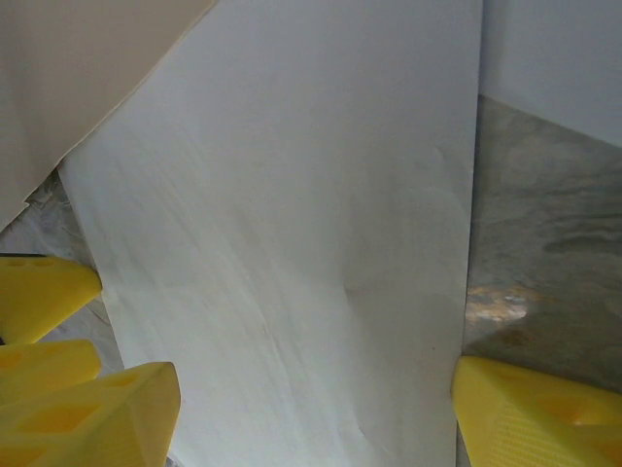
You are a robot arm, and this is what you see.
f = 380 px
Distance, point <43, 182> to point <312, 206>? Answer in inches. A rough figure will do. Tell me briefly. Straight-line distance, point <43, 182> to point <312, 206>: 8 inches.
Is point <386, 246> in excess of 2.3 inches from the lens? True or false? True
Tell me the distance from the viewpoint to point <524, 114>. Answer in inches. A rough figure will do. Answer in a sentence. In camera coordinates, point <524, 114> has a depth of 3 inches.
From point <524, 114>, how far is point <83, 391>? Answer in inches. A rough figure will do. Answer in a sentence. Between point <524, 114> and point <83, 391>, the distance is 4 inches.
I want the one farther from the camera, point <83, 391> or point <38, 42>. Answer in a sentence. Of point <83, 391> and point <38, 42>, the one farther from the camera is point <38, 42>.
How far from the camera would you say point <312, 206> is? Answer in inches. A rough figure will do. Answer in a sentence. In this image, the depth of point <312, 206> is roughly 4 inches.
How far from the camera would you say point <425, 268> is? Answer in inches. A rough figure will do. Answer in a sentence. Point <425, 268> lies at roughly 4 inches from the camera.
